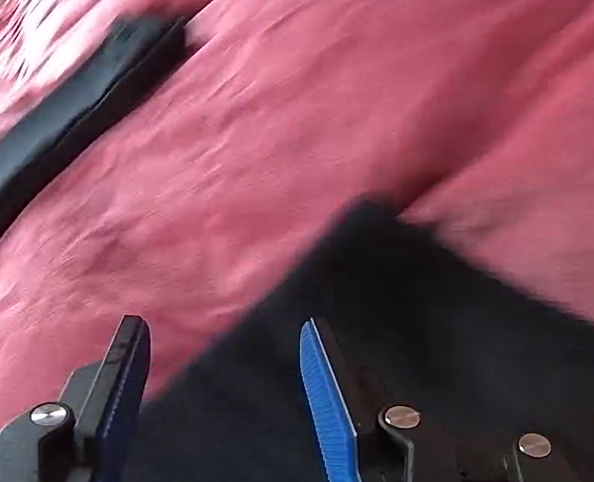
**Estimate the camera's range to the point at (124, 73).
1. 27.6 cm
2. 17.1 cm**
1.

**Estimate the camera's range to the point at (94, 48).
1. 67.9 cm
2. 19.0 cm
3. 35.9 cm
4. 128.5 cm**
3.

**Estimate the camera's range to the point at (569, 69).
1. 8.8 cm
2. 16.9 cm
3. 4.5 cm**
2.

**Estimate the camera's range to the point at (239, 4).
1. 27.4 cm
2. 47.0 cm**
1.

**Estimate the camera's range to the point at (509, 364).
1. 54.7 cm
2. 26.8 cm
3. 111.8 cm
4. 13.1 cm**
4.

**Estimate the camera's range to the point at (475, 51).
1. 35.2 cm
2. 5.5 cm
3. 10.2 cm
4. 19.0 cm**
4.

